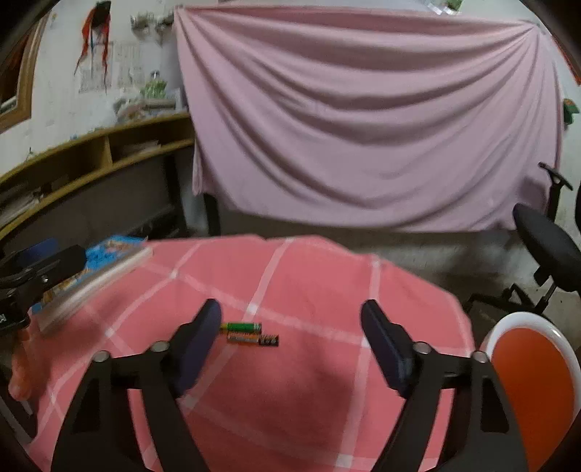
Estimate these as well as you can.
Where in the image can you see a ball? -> no ball in view
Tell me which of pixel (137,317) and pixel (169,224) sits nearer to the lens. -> pixel (137,317)
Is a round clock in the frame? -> nope
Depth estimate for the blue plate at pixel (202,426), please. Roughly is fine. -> not in the image
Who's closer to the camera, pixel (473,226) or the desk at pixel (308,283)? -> the desk at pixel (308,283)
